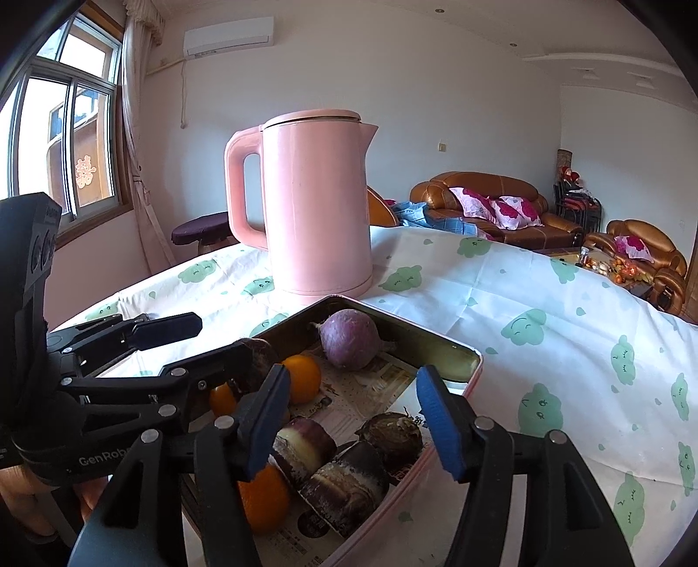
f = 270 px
### Which one is deeper in the image, the point at <412, 121> or the purple round fruit at <349, 338>?
The point at <412, 121>.

### what is distance of the point at <393, 125> to the camera
About 2183 mm.

### Which of these is closer to the viewer: the point at <388, 193> or the point at <314, 214>?
The point at <314, 214>.

